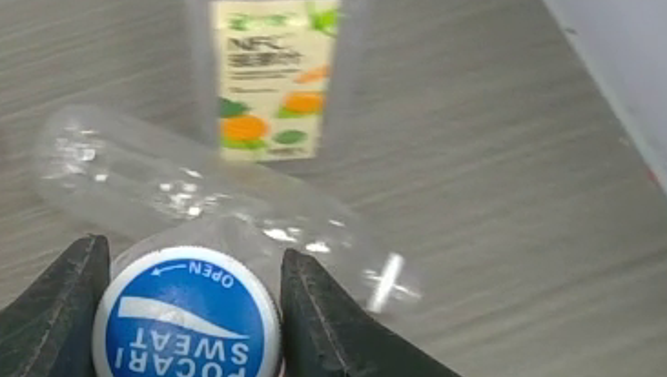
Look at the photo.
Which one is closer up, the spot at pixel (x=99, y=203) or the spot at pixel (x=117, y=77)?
the spot at pixel (x=99, y=203)
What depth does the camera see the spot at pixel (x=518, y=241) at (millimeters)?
455 millimeters
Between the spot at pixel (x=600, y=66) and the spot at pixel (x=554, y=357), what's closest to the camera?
the spot at pixel (x=554, y=357)
